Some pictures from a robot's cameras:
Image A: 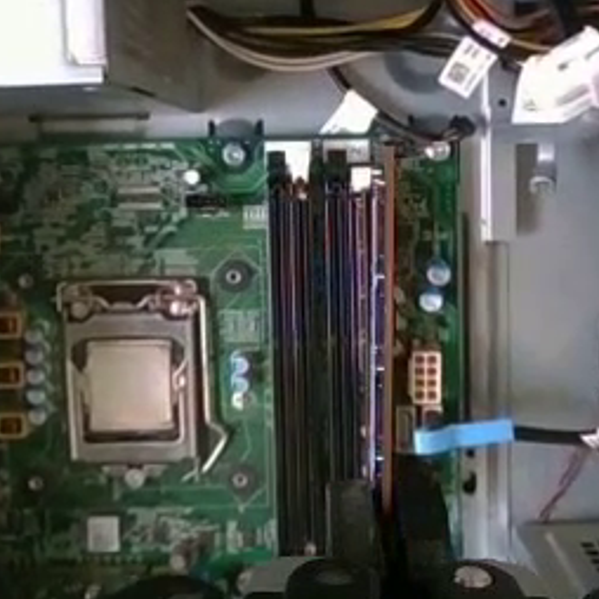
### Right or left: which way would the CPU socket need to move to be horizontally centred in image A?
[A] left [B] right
B

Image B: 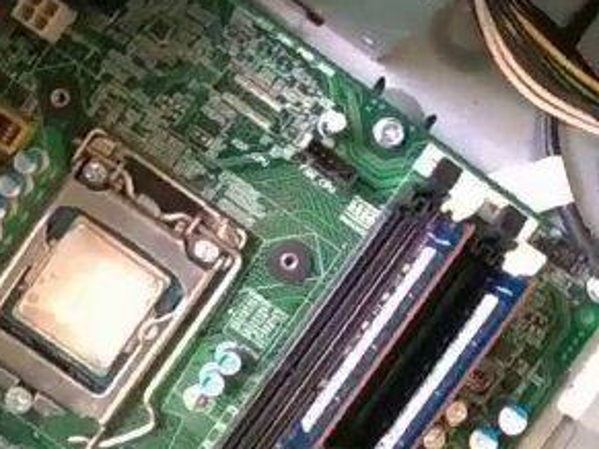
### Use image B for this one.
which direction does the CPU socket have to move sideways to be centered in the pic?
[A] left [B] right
B

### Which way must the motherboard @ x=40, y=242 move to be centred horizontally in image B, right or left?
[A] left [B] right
B

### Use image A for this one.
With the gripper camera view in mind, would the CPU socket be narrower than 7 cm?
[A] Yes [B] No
A

